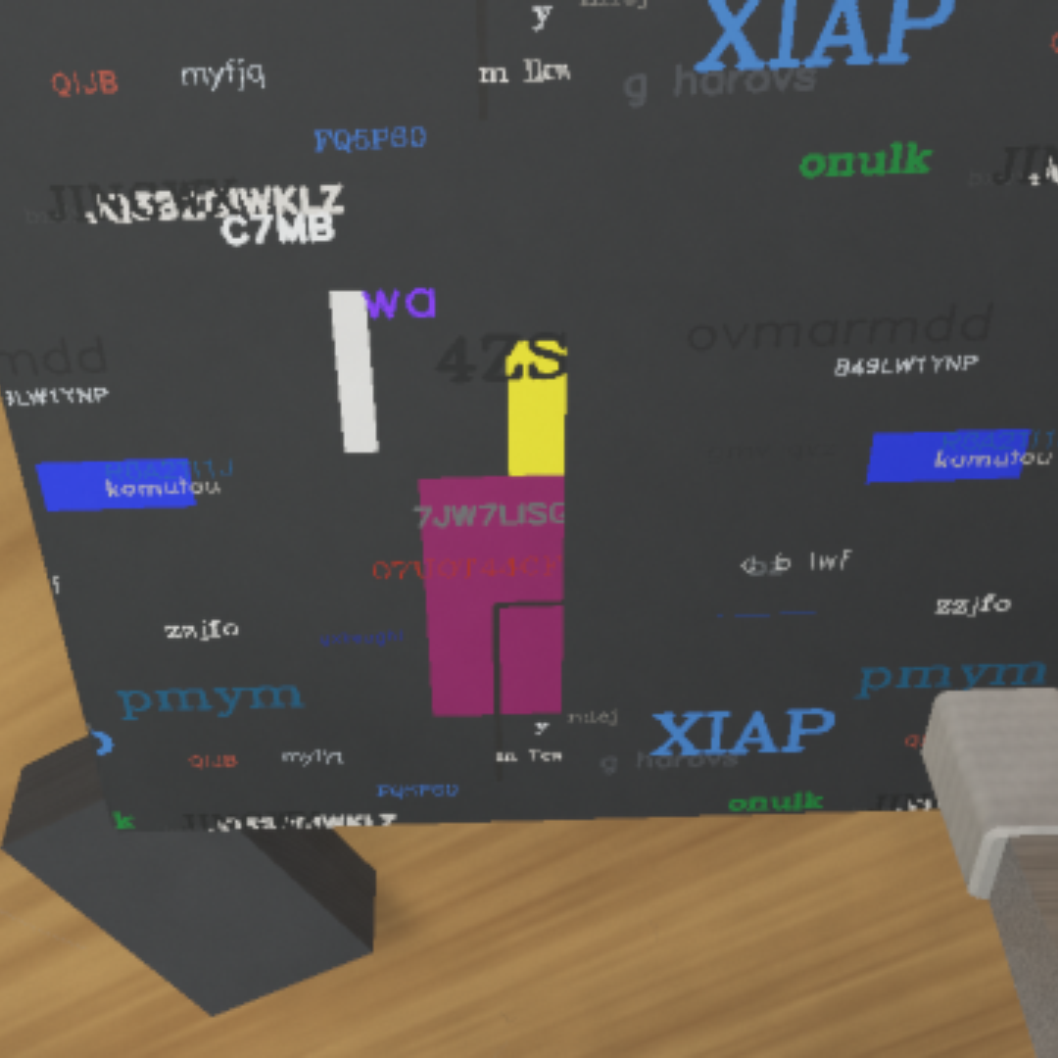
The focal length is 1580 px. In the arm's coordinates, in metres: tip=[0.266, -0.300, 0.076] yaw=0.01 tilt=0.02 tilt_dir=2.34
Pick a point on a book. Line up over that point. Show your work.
Book: pixel (580, 377)
Spot straight below the gripper: (447, 397)
Gap right in the picture ~ 0.013 m
Gap up in the picture ~ 0.003 m
Picture right, in the arm's axes = (cos(yaw), sin(yaw)) = (cos(0.01), sin(0.01)) = (1.000, 0.010)
Picture up, in the arm's axes = (-sin(yaw), cos(yaw)) = (-0.010, 1.000)
Move = gap right * picture right + gap up * picture up = 0.013 * (1.000, 0.010) + 0.003 * (-0.010, 1.000) = (0.013, 0.003) m
Target = tip + move = (0.266, -0.300) + (0.013, 0.003) = (0.279, -0.297) m
Distance to move = sqrt(0.013**2 + 0.003**2) = 0.013 m
Lined up before the move (within 0.02 m)? 0.013 < 0.02, so yes
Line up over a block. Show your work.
Block: pixel (195, 889)
Spot straight below the gripper: (447, 397)
Gap right in the picture ~ -0.041 m
Gap up in the picture ~ -0.100 m
Picture right, in the arm's axes = (cos(yaw), sin(yaw)) = (cos(0.01), sin(0.01)) = (1.000, 0.010)
Picture up, in the arm's axes = (-sin(yaw), cos(yaw)) = (-0.010, 1.000)
Move = gap right * picture right + gap up * picture up = -0.041 * (1.000, 0.010) + (-0.100) * (-0.010, 1.000) = (-0.040, -0.100) m
Target = tip + move = (0.266, -0.300) + (-0.040, -0.100) = (0.226, -0.400) m
Distance to move = sqrt((-0.040)**2 + (-0.100)**2) = 0.108 m
Lined up before the move (within 0.02 m)? 0.108 >= 0.02, so no
